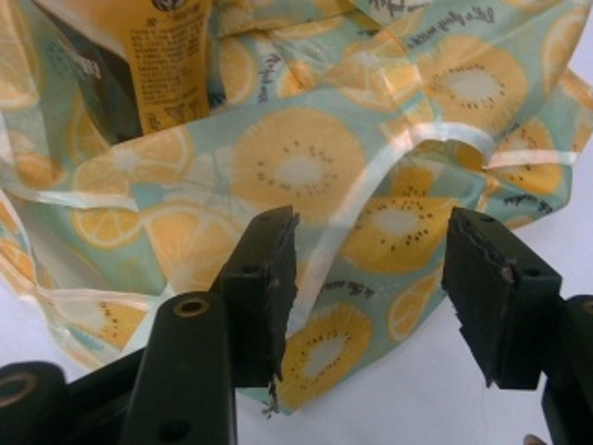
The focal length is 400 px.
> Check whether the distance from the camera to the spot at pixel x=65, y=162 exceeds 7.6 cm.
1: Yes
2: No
1
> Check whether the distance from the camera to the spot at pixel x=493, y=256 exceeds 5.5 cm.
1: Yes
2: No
1
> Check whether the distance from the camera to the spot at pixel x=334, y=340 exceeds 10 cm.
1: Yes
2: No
1
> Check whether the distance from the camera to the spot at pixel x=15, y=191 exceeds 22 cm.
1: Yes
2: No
2
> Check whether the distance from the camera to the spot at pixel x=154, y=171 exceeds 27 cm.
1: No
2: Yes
1
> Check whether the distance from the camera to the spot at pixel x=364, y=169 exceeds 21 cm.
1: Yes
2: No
2
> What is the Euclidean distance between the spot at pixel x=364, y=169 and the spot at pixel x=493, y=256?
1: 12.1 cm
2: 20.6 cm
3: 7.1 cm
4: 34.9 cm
3
